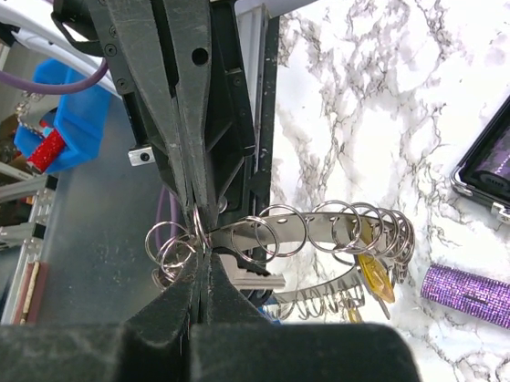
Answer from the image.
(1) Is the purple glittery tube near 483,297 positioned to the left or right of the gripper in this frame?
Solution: right
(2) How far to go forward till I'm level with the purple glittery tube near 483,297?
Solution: 0.060 m
